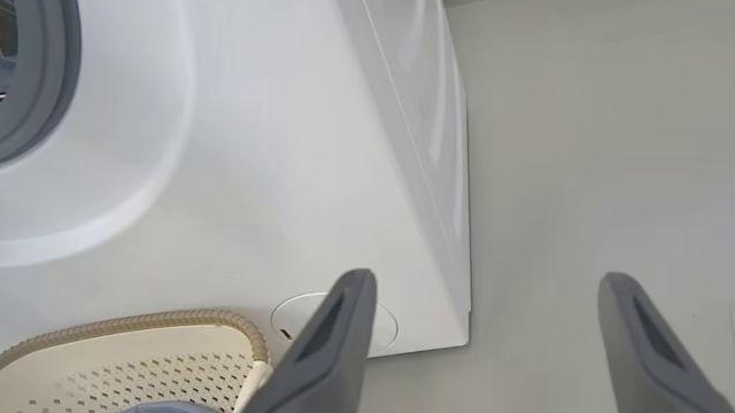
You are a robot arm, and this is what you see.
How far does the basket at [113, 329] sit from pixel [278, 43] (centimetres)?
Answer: around 33.0 centimetres
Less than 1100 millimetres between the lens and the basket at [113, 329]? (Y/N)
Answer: Y
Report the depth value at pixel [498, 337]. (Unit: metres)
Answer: around 0.519 metres
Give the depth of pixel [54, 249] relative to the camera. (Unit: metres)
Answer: around 0.471 metres
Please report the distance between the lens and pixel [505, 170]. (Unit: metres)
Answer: around 0.668 metres
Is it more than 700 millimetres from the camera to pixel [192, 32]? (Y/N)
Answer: N
